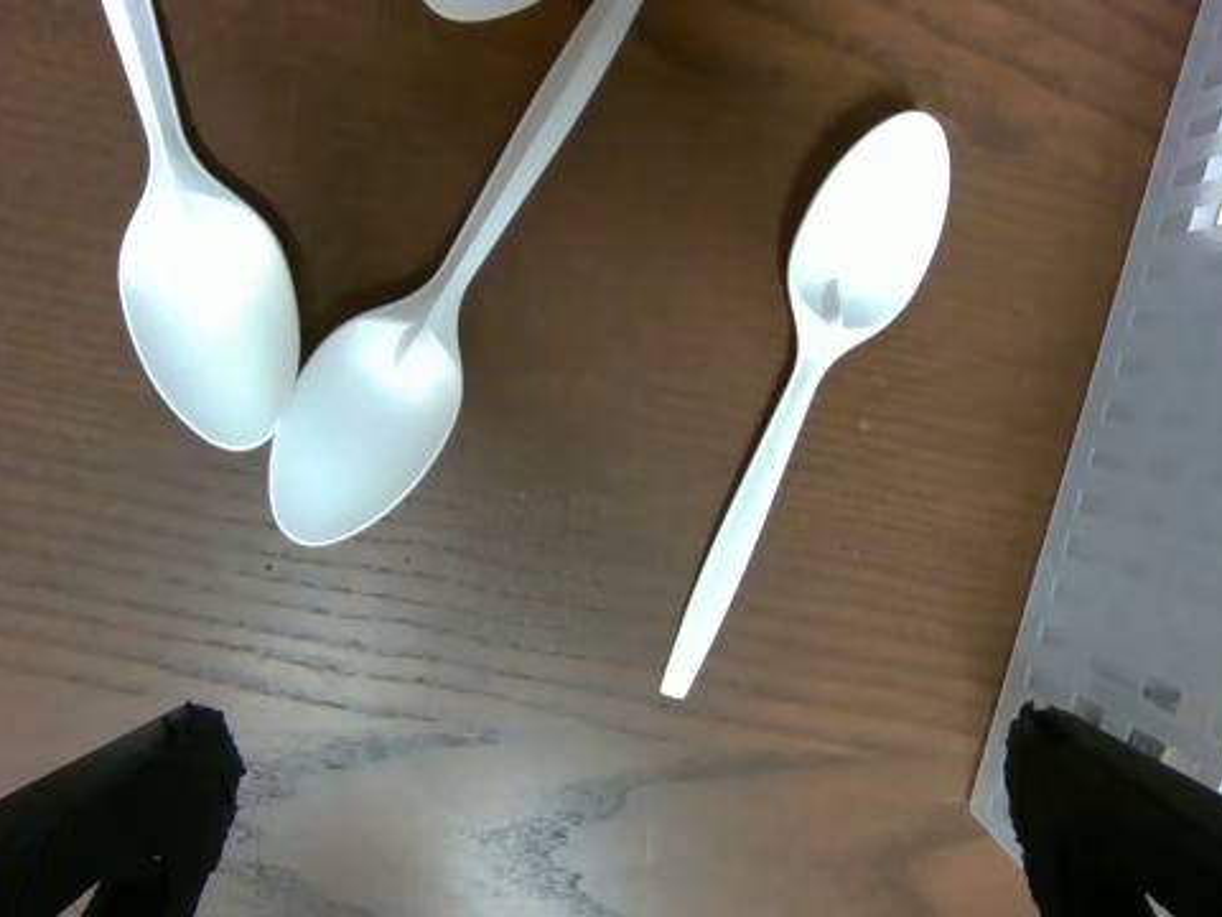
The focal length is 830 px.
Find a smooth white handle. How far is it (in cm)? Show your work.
Position in the image: (762, 482)
Edge pixels: (669, 694), (812, 361)
Size in pixels = √((812 − 669)² + (694 − 361)²) = 362 px
True size ≈ 10.2 cm
Depth = focal length × true size ÷ size in pixels = 830 × 10.2 ÷ 362 = 23.4 cm
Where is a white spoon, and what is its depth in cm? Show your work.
Position in the image: (874, 220)
Edge pixels: (695, 583), (928, 116)
Size in pixels = √((928 − 695)² + (583 − 116)²) = 522 px
True size ≈ 13.8 cm
Depth = focal length × true size ÷ size in pixels = 830 × 13.8 ÷ 522 = 21.9 cm
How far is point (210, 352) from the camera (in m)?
0.19
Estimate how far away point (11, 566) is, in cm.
19.7
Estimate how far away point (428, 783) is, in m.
0.23
